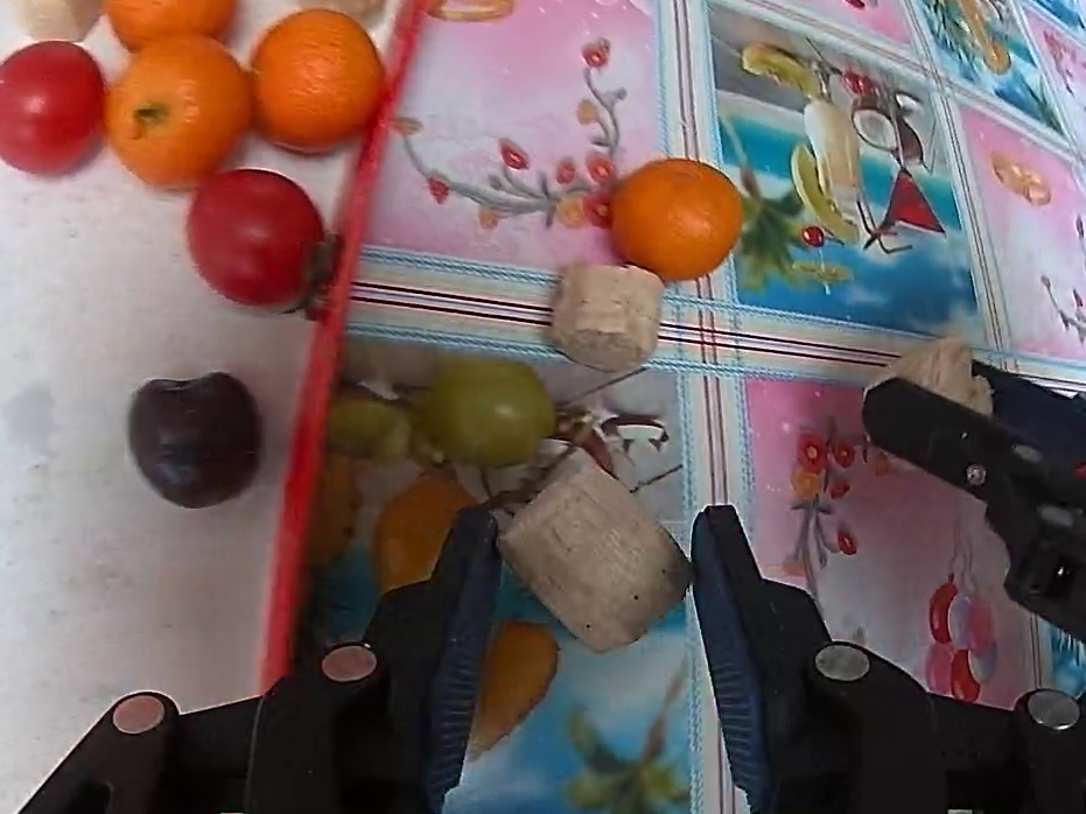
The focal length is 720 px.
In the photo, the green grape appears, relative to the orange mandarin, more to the left.
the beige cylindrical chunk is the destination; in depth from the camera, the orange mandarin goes closer
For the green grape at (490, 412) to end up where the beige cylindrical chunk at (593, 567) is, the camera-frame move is 22 mm right, 21 mm down and 42 mm back.
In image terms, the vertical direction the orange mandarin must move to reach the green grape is down.
